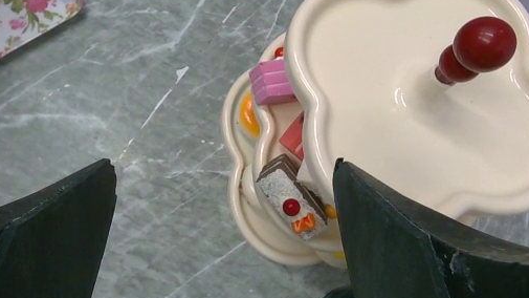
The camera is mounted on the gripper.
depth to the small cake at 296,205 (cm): 32.2
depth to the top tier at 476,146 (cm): 27.4
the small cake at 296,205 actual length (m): 0.069
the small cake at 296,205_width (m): 0.029
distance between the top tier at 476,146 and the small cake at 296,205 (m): 0.132
